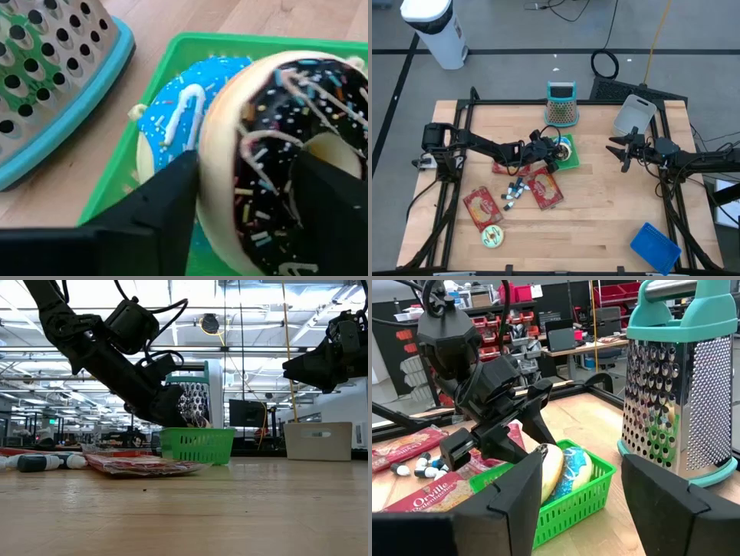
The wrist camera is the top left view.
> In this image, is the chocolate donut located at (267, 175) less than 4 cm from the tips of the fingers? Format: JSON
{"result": true}
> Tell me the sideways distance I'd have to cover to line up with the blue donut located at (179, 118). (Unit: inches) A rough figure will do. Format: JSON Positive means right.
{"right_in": -1}
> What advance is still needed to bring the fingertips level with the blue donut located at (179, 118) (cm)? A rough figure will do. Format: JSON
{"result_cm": 1}
